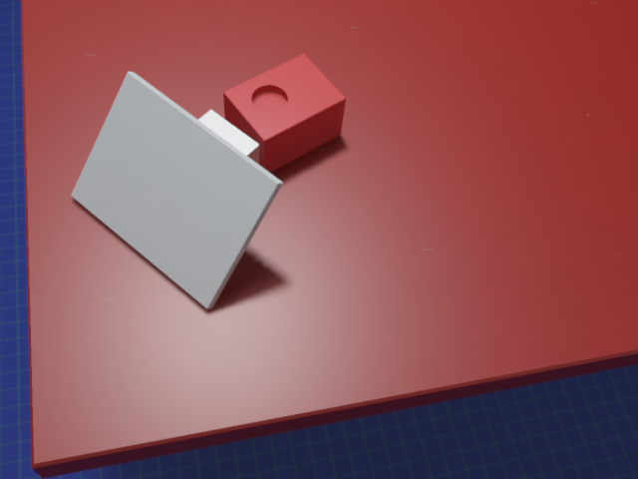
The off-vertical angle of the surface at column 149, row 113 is 44°.
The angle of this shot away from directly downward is 31°.
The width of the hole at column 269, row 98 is 1 in.
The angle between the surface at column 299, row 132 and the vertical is 0°.
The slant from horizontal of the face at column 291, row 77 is 0°.
